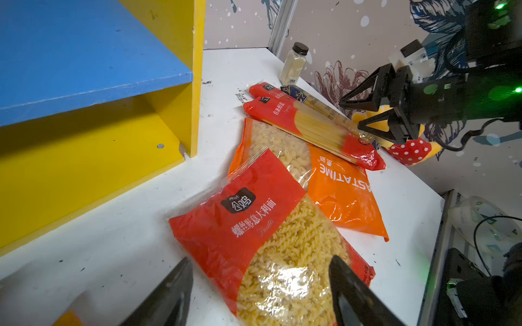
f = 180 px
the red pack seen at (261, 240) side-to-side offset relative to the gripper: Right: 0.2 cm.
the red pack seen at (261, 240) along-axis offset from the jaw tips: 8.4 cm.
